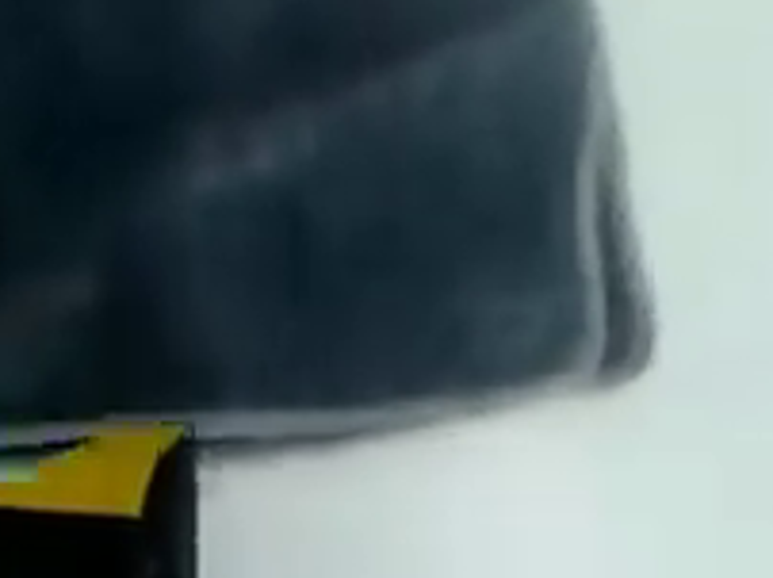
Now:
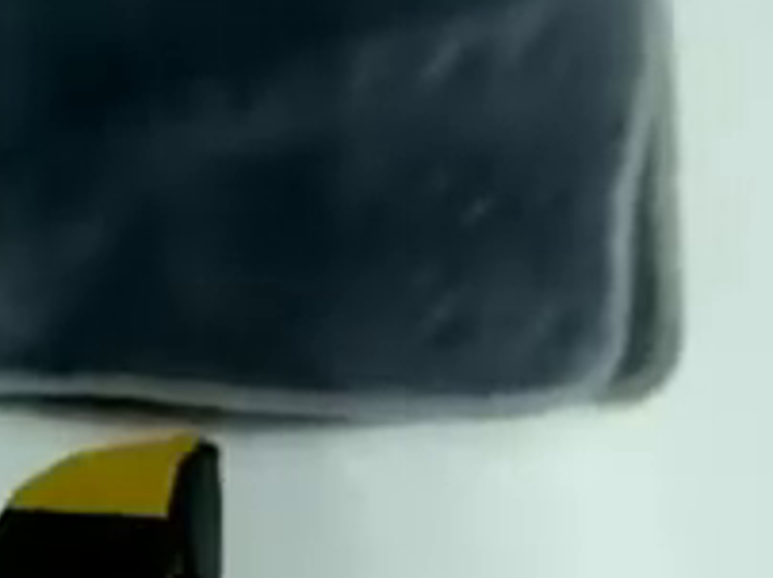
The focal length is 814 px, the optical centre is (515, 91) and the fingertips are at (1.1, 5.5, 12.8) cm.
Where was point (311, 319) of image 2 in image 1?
[300, 341]
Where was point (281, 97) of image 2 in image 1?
[262, 138]
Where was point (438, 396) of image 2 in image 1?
[423, 400]
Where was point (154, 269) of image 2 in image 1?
[143, 311]
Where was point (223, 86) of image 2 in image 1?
[203, 132]
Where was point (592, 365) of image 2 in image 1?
[571, 362]
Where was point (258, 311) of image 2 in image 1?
[248, 340]
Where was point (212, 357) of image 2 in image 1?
[201, 388]
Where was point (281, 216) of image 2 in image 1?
[267, 247]
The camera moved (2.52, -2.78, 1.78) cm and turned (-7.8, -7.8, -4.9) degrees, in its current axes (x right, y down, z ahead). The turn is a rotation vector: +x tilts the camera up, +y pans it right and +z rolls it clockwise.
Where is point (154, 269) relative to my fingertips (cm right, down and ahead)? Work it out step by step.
Same point in image 1: (143, 311)
Lens distortion: large, but it has little effect on this depth
Without the rotation = (143, 311) rotated by (7.8, 7.8, 4.9) degrees = (266, 162)
Parallax in x = 266 - 154 = 112 px
Pixels from centre = 266 - 515 = -249 px
Depth = (focal length * move right - pixels from centre * move ahead) / parallax = (814 * 2.52 - (-249) * 1.78) / 112 = (2051.28 - (-443.22)) / 112 = 2494.5 / 112 = 22.3 cm
Right of the camera ≈ -10.8 cm
Down from the camera ≈ 5.3 cm
Offset = (right, down, depth) - fingertips = (-10.8, 5.3, 22.3) - (1.1, 5.5, 12.8) = (-11.9, -0.2, 9.5) cm
Between the fingers? no
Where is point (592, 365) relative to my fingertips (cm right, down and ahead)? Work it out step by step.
Same point in image 1: (571, 362)
Lens distortion: small
Without the rotation = (571, 362) rotated by (7.8, 7.8, 4.9) degrees = (662, 255)
Parallax in y = 255 - 365 = -110 px
Pixels from centre = 255 - 91 = 164 px
Depth = (focal length * move down - pixels from centre * move ahead) / parallax = (814 * (-2.78) - 164 * 1.78) / (-110) = (-2262.92 - 291.92) / (-110) = -2554.84 / (-110) = 23.2 cm
Right of the camera ≈ 2.3 cm
Down from the camera ≈ 8.2 cm
Offset = (right, down, depth) - fingertips = (2.3, 8.2, 23.2) - (1.1, 5.5, 12.8) = (1.2, 2.7, 10.4) cm
Between the fingers? no
